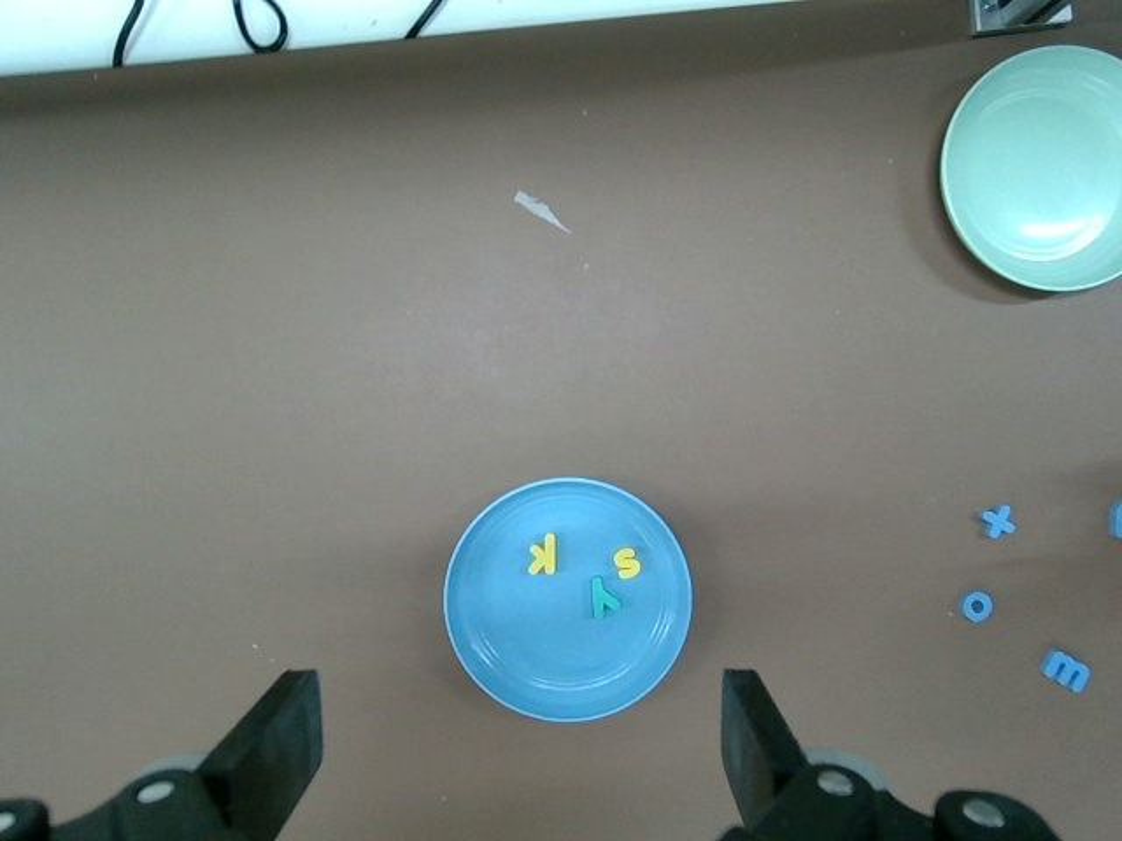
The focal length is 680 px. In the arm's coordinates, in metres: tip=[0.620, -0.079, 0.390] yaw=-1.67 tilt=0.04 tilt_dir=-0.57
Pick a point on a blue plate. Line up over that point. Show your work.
Blue plate: pixel (570, 621)
Where the gripper would land: (545, 484)
Offset right in the picture ≈ 0.019 m
Offset up in the picture ≈ -0.116 m
Picture right, in the arm's axes = (cos(yaw), sin(yaw)) = (cos(-1.67), sin(-1.67)) = (-0.099, -0.995)
Picture up, in the arm's axes = (-sin(yaw), cos(yaw)) = (0.995, -0.099)
Move = offset right × picture right + offset up × picture up = 0.019 × (-0.099, -0.995) + (-0.116) × (0.995, -0.099) = (-0.117, -0.007) m
New position = tip + move = (0.620, -0.079) + (-0.117, -0.007) = (0.503, -0.086) m
Distance to move = √((-0.117)² + (-0.007)²) = 0.117 m
Lined up before moving (within 0.02 m)? 0.117 ≥ 0.02, so no
